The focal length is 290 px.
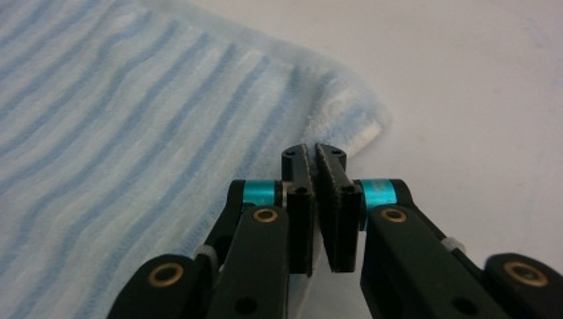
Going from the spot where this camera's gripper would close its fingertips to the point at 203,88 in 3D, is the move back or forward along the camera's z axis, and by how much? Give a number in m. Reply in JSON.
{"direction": "forward", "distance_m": 0.021}

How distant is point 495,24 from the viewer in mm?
145

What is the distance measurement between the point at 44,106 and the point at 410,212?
157 mm

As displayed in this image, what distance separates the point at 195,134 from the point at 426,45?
0.387 ft

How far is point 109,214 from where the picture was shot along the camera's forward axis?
0.110m

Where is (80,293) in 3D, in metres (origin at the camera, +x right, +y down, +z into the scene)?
(-0.069, 0.046, 0.098)

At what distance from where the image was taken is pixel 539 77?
131mm

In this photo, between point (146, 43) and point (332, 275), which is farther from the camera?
point (146, 43)

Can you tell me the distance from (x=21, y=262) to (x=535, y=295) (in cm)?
14.7

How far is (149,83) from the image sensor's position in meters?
0.135

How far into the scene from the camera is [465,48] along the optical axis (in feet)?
0.456

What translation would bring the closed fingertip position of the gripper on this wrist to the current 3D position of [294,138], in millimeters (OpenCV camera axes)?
(-4, -15, 4)

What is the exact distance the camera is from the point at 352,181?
0.085 meters

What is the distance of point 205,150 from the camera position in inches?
4.72

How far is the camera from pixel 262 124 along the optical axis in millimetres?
125

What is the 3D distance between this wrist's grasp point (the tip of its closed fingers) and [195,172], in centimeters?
4.3

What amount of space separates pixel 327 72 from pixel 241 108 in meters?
0.044

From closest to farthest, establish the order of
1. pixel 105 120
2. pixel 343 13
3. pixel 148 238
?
1. pixel 148 238
2. pixel 105 120
3. pixel 343 13

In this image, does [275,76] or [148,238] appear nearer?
[148,238]

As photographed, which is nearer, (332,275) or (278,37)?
(332,275)

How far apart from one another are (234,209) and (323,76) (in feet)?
0.272

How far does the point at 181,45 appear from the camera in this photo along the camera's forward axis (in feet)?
0.474

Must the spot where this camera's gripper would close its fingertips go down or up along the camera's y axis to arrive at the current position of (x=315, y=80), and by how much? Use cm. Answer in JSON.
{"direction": "up", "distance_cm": 4.3}

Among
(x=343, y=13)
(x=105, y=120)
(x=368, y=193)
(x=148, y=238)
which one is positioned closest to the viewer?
(x=368, y=193)

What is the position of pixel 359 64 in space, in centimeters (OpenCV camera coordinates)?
(3.7, -4.5, 13.7)

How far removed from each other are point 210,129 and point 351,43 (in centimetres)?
8.1

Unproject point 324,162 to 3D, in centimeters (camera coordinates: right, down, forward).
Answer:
(1.3, 0.1, 8.8)
